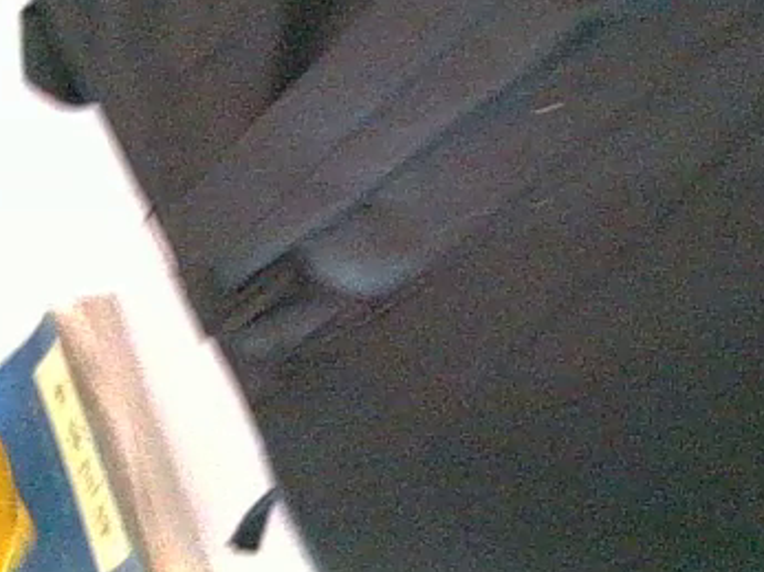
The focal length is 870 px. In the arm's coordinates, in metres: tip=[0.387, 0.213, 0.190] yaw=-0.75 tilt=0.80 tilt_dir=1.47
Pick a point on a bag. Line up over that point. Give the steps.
Bag: pixel (610, 196)
Where the gripper would land: (684, 385)
Offset right in the image: about -0.018 m
Offset up in the image: about 0.046 m
Image right, in the arm's axes = (cos(yaw), sin(yaw)) = (cos(-0.75), sin(-0.75)) = (0.732, -0.682)
Image up, in the arm's axes = (-sin(yaw), cos(yaw)) = (0.682, 0.732)
Move = offset right * image right + offset up * image up = -0.018 * (0.732, -0.682) + 0.046 * (0.682, 0.732) = (0.018, 0.046) m
Target = tip + move = (0.387, 0.213) + (0.018, 0.046) = (0.405, 0.259) m
Length of the move = sqrt(0.018^2 + 0.046^2) = 0.049 m
Lined up before the move (within 0.02 m)? 0.049 >= 0.02, so no
